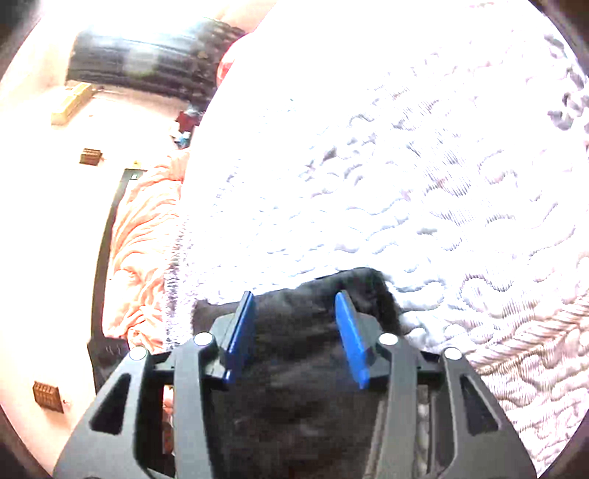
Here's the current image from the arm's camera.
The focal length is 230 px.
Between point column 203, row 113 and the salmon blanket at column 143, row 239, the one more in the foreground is the salmon blanket at column 143, row 239.
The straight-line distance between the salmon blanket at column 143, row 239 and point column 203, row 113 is one hundred ninety-four centimetres.
